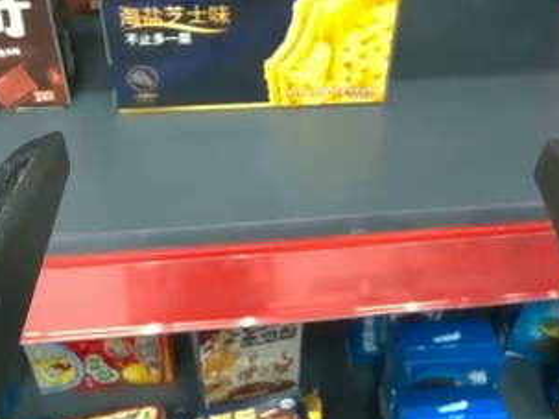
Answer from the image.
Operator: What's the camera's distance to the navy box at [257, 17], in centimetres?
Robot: 29.7 centimetres.
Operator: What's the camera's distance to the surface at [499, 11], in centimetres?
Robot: 44.9 centimetres.
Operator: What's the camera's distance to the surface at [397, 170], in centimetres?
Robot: 30.0 centimetres.
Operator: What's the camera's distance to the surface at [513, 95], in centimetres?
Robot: 36.2 centimetres.
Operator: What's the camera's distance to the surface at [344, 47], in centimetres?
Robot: 31.5 centimetres.
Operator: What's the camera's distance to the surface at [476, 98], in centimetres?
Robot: 35.6 centimetres.
